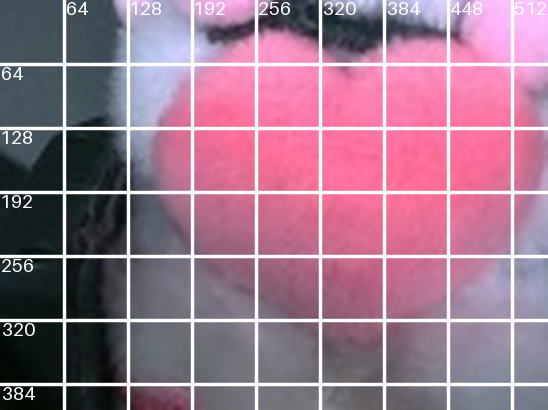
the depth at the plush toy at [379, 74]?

7.6 centimeters

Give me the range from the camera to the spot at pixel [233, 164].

7.7 centimeters

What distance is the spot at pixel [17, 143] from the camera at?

13.6 centimeters

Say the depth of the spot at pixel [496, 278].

8.2 centimeters

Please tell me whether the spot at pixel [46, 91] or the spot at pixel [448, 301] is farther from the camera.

The spot at pixel [46, 91]

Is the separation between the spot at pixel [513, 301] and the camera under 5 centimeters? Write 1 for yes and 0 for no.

0

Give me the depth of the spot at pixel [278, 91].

7.6 centimeters

